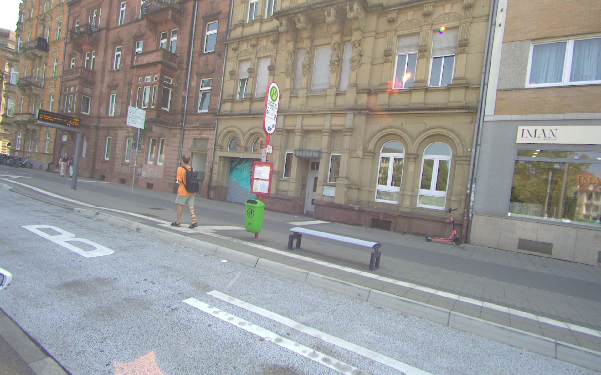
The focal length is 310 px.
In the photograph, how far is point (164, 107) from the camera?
2339 cm

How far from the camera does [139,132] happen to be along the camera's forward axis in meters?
21.3

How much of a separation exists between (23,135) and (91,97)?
1511 centimetres

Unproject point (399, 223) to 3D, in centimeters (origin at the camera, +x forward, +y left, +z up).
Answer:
(1236, -391, -105)

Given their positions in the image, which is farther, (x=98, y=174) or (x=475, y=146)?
(x=98, y=174)

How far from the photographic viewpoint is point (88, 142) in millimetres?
26047

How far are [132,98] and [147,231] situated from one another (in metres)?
17.3

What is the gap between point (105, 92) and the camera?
2537 centimetres

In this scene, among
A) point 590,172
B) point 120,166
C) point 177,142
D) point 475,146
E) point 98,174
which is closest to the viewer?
point 475,146

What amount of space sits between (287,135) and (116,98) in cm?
1984

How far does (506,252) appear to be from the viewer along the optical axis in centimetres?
1005

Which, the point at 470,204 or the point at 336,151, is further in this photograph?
the point at 336,151

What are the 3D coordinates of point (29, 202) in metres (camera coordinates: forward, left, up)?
(9.77, 8.61, -0.19)

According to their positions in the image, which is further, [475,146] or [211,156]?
[211,156]

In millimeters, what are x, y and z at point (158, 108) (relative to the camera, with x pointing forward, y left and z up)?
(19282, 8972, 5236)

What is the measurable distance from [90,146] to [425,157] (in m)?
26.3

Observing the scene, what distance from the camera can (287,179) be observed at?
1505 cm

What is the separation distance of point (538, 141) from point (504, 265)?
498 centimetres

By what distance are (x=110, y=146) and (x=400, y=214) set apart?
23884 mm

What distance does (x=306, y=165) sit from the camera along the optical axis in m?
15.5

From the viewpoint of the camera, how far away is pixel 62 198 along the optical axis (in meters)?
11.1

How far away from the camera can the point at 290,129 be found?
15228 mm

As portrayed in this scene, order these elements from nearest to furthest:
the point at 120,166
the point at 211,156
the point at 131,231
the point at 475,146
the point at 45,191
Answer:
the point at 131,231 < the point at 475,146 < the point at 45,191 < the point at 211,156 < the point at 120,166
